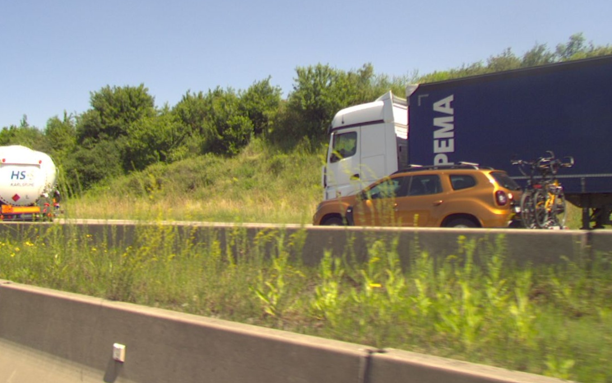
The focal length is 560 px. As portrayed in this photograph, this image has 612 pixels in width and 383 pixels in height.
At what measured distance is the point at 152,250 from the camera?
568 centimetres

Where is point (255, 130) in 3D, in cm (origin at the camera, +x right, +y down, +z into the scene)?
(-377, -435, 4090)

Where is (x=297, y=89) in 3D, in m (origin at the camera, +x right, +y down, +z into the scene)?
(-0.67, -6.48, 36.74)

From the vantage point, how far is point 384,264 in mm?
4153

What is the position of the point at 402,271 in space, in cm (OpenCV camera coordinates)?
(61, 50, 368)

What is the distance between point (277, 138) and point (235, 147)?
3090mm

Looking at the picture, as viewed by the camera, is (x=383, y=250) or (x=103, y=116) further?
(x=103, y=116)

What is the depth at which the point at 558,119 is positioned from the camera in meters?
13.2

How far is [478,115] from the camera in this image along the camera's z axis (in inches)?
558

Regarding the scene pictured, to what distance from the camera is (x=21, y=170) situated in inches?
802

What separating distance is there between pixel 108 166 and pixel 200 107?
369 inches

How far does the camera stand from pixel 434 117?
1475 cm

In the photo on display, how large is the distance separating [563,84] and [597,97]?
0.72m

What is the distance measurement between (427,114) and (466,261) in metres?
11.9

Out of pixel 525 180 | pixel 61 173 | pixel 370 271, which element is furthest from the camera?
pixel 525 180

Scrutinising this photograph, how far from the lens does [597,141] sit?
41.8 ft

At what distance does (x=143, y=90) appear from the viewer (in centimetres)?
4977

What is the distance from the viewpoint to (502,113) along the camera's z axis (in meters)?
13.9

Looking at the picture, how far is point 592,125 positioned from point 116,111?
42911mm

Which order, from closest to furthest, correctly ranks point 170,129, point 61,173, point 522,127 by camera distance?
point 61,173, point 522,127, point 170,129

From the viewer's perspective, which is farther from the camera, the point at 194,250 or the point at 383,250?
the point at 194,250

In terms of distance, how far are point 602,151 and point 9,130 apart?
228ft

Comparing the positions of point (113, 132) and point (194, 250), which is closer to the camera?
point (194, 250)
